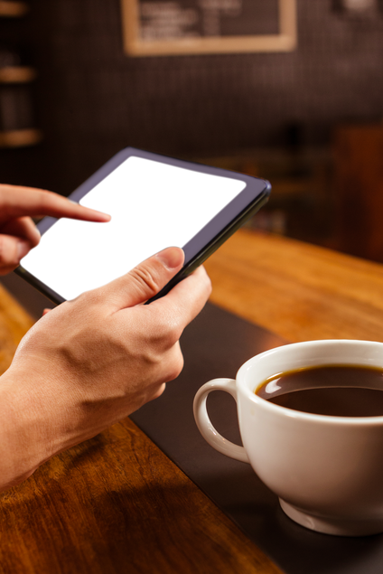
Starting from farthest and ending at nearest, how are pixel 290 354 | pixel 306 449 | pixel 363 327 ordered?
pixel 363 327 → pixel 290 354 → pixel 306 449

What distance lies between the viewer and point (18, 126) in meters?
4.14

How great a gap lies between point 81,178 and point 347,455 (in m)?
4.04

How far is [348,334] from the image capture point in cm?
77

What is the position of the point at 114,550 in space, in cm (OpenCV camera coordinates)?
(-5, 16, 41)

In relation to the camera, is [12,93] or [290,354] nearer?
[290,354]

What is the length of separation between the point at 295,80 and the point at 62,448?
4.76m

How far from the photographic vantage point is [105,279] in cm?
62

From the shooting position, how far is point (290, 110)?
16.2 ft

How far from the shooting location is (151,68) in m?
4.43

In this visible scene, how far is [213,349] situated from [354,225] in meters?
2.35

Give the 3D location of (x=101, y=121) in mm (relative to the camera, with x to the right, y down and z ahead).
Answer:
(-559, -1026, 4348)

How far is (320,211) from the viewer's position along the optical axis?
3797 millimetres

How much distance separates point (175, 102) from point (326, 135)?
1.19 metres

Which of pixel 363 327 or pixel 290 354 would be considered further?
pixel 363 327

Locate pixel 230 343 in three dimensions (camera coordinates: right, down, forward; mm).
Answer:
(42, 62, 760)

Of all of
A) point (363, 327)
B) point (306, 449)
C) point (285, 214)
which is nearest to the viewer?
point (306, 449)

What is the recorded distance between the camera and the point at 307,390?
46cm

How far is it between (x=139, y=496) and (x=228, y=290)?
536 millimetres

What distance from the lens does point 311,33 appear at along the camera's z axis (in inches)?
193

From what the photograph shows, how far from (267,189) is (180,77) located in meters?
4.13

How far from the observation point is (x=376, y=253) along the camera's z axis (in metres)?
2.90

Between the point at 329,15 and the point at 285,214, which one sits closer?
the point at 285,214
